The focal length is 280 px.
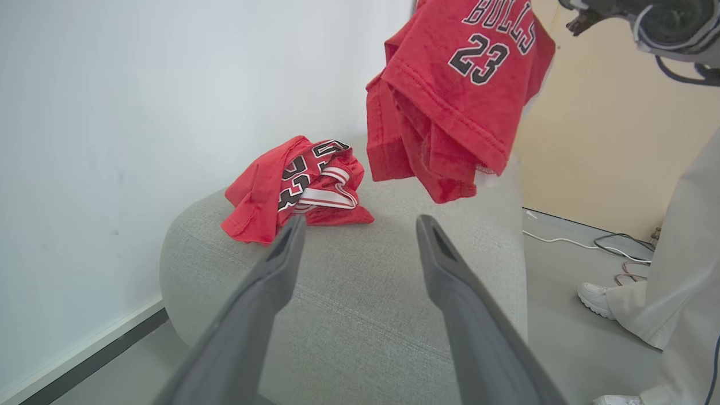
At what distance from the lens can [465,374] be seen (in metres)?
0.070

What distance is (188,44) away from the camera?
494mm

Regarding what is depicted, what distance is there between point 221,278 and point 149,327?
0.365 metres

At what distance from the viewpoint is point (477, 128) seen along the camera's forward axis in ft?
0.679

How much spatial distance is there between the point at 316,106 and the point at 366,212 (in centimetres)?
58.7

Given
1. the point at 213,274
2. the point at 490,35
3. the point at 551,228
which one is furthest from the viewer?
the point at 551,228

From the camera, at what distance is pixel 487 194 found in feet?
1.953

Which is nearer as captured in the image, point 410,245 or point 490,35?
point 490,35

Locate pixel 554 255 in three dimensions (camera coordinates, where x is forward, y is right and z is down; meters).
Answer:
(1.172, 0.845, 0.228)

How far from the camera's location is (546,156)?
141.9 cm

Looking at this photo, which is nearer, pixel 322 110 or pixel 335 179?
pixel 335 179

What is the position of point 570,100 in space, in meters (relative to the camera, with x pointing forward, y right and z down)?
(1.291, 0.992, -0.483)

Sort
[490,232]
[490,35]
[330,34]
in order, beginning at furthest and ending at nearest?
[330,34] → [490,232] → [490,35]

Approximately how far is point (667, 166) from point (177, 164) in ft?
6.328

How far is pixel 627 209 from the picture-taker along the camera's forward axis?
4.500ft

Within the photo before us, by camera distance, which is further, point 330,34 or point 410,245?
point 330,34

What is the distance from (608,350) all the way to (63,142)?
131.7cm

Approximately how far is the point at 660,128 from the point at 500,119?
1.598 m

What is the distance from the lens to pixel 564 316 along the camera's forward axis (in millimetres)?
862

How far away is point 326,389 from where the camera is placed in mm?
330

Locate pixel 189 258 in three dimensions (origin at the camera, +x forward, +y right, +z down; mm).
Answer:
(392, -244, 80)

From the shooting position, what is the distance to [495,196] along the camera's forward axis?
604 mm

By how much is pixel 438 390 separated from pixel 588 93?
1.546m
